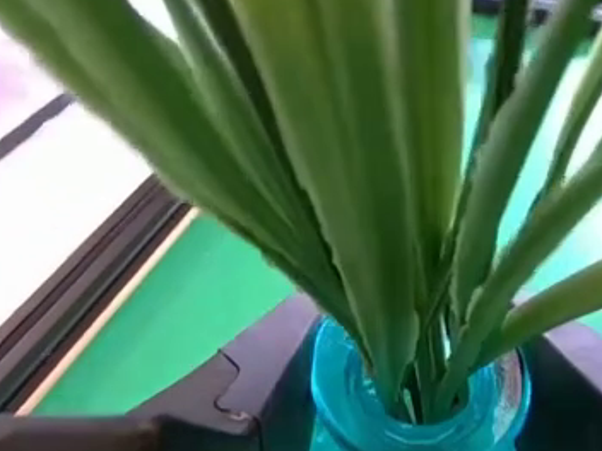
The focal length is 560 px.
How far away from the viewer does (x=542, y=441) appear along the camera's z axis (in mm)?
78

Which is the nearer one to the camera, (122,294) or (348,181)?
(348,181)

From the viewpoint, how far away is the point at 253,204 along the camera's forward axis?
73 millimetres

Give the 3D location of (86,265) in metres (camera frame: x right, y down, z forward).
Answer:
(-0.091, 0.017, 0.249)

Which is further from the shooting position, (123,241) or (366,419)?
(123,241)

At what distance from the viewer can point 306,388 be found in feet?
0.274

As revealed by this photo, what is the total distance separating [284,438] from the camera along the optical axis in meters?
0.071

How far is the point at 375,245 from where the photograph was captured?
74 mm

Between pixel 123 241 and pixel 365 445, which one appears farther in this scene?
pixel 123 241

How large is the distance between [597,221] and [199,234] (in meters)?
0.180

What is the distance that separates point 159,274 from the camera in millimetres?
245

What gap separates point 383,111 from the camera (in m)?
0.066

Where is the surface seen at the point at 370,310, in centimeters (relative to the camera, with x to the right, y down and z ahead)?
(1.0, 1.2, 7.9)

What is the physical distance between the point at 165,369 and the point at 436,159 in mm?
171

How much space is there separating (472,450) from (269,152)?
0.054 m

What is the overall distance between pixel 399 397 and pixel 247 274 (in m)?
0.157

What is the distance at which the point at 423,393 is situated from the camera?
0.086 meters

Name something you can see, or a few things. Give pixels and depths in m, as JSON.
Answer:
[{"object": "teal vase", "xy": [418, 417], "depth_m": 0.088}]
